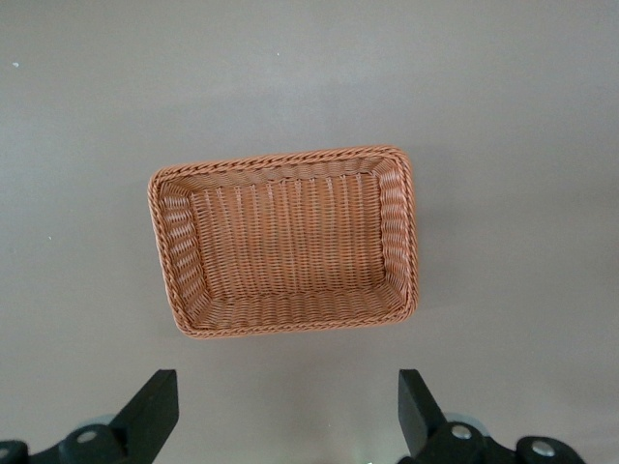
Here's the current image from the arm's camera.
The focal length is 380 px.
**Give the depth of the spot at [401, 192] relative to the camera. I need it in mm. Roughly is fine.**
483

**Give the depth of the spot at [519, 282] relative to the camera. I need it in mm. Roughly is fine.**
563

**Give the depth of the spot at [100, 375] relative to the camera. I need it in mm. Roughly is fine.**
606

